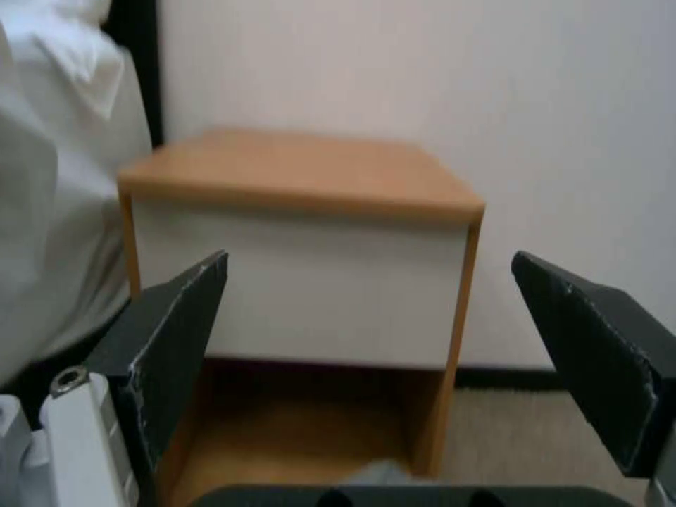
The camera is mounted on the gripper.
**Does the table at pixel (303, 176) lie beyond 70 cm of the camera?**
no

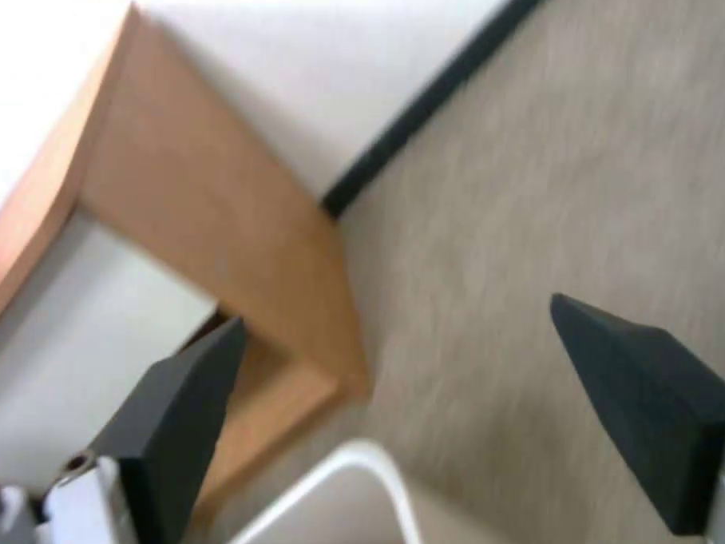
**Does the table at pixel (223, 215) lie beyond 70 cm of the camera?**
no

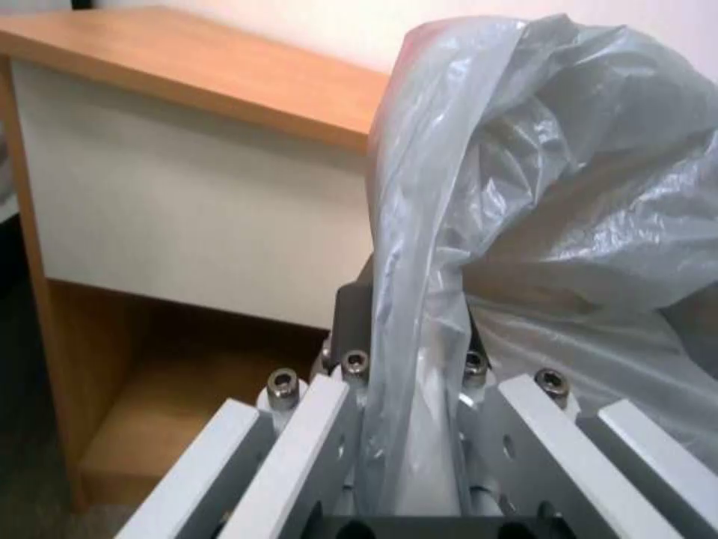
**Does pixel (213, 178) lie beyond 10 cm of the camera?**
yes

